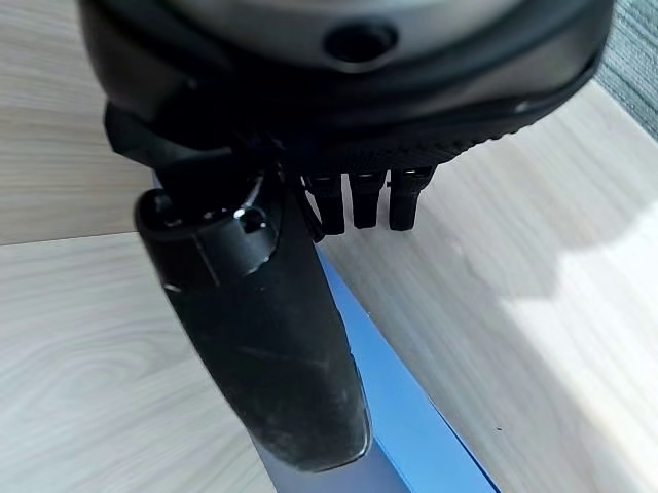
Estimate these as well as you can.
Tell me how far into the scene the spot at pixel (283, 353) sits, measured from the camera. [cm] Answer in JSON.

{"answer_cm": 7.1}

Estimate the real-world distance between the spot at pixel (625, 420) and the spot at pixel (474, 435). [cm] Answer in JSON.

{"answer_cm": 7.7}

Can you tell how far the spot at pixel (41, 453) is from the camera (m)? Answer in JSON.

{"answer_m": 0.232}

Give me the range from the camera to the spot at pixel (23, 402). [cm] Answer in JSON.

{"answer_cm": 24.2}

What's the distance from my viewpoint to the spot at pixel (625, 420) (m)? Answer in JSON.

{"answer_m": 0.153}

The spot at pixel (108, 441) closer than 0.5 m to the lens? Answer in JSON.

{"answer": true}

